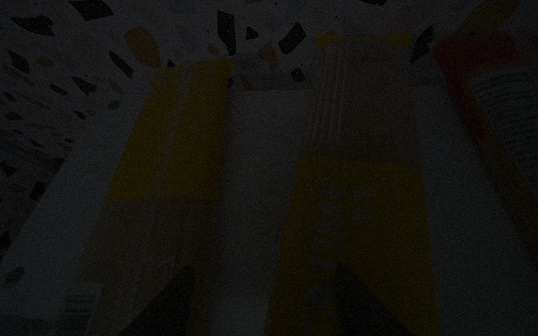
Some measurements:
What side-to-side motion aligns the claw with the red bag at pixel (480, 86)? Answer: 6.6 inches to the right
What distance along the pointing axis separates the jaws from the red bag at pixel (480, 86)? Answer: 3.8 inches
